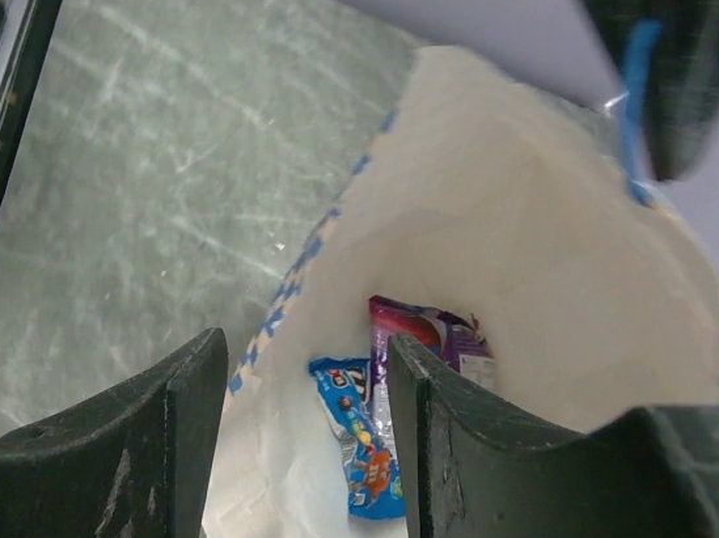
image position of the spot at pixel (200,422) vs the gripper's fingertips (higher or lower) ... lower
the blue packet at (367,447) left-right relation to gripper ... right
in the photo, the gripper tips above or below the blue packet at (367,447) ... above
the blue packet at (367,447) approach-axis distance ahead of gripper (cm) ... 5.9
